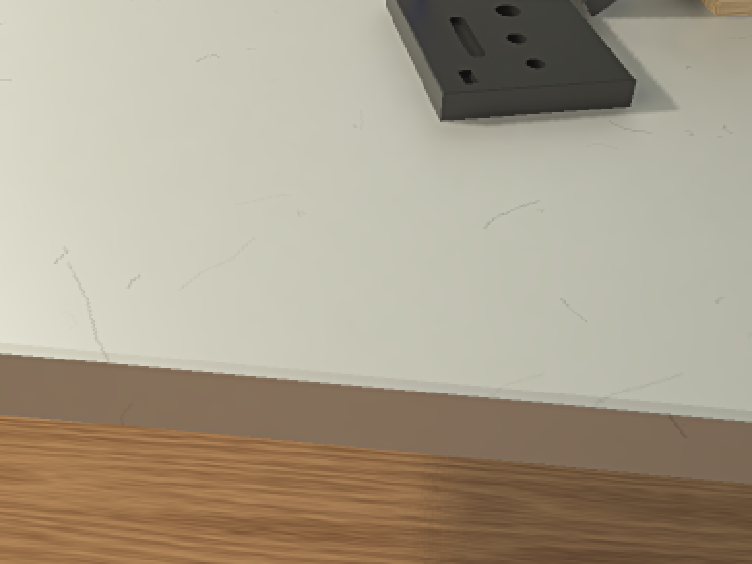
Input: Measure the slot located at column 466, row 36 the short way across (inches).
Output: 0.3 in
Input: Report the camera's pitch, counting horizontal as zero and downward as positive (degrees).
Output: 42 deg
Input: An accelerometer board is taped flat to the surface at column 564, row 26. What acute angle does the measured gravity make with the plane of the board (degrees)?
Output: 90 deg
